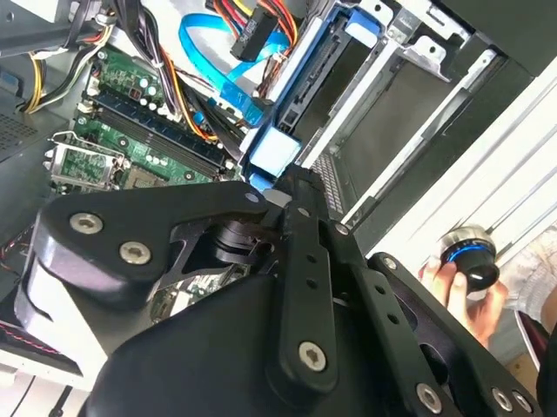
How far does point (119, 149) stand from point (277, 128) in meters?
0.234

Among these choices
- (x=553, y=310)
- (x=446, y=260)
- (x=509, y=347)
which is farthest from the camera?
(x=509, y=347)

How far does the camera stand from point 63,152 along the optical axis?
34.5 centimetres

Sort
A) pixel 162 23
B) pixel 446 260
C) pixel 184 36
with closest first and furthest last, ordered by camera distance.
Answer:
1. pixel 184 36
2. pixel 162 23
3. pixel 446 260

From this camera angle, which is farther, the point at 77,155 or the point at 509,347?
the point at 509,347

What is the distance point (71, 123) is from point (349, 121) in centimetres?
29.3

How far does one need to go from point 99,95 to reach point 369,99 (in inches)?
10.17

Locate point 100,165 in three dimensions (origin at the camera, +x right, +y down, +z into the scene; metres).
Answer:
(-0.193, -0.045, 0.376)

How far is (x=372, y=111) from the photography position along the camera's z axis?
1.107ft

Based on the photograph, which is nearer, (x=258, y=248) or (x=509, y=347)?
(x=258, y=248)

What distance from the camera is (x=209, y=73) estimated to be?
0.542ft

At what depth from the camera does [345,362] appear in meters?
0.074

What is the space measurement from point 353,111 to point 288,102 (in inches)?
6.72

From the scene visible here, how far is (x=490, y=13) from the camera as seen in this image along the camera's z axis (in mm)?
155

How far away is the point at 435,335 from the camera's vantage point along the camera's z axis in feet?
0.326

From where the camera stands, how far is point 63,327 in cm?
6.6

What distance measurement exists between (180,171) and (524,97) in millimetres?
366

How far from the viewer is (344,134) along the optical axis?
1.197 feet

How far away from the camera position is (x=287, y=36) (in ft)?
0.765

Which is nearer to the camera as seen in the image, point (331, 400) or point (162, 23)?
point (331, 400)

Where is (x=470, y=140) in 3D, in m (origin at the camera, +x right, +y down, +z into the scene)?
(0.105, -0.036, 0.186)

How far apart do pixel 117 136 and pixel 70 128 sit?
53mm

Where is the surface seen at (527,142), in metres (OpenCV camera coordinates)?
(0.272, -0.070, 0.370)
